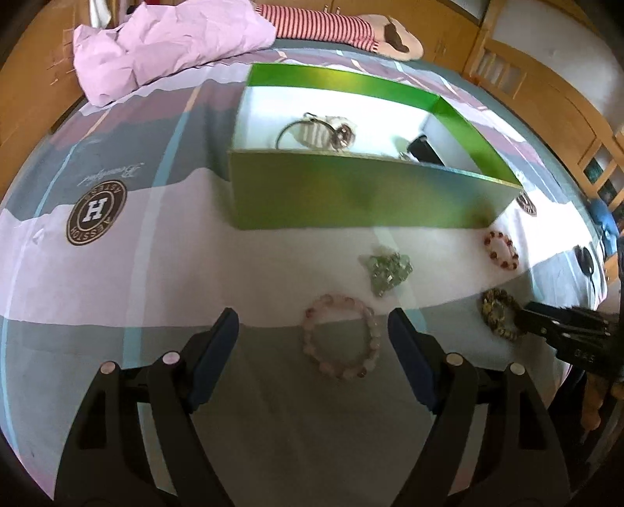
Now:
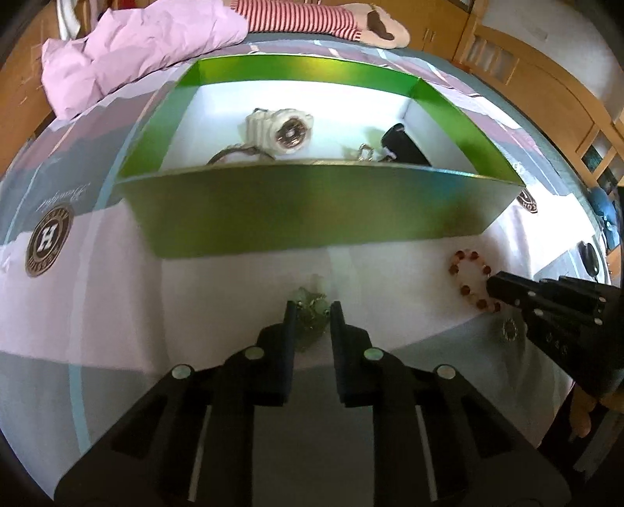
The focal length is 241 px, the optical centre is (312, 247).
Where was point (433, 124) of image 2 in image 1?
[449, 136]
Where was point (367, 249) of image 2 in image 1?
[402, 232]
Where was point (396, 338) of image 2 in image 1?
[427, 299]
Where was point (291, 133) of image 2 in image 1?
[340, 136]
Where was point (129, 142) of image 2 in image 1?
[181, 130]
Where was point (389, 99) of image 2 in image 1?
[412, 113]
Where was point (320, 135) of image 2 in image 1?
[357, 140]
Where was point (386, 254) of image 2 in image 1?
[416, 236]
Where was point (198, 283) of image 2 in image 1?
[271, 249]
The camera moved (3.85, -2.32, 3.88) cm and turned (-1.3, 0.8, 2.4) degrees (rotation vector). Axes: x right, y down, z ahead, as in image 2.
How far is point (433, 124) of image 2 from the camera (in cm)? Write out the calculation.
Match in image 1: (449, 136)
Lens distortion: too large to triangulate
Estimated depth ≈ 23.7 cm
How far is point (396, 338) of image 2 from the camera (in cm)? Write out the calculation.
Match in image 1: (427, 299)
Lens distortion: too large to triangulate
Estimated depth ≈ 13.6 cm
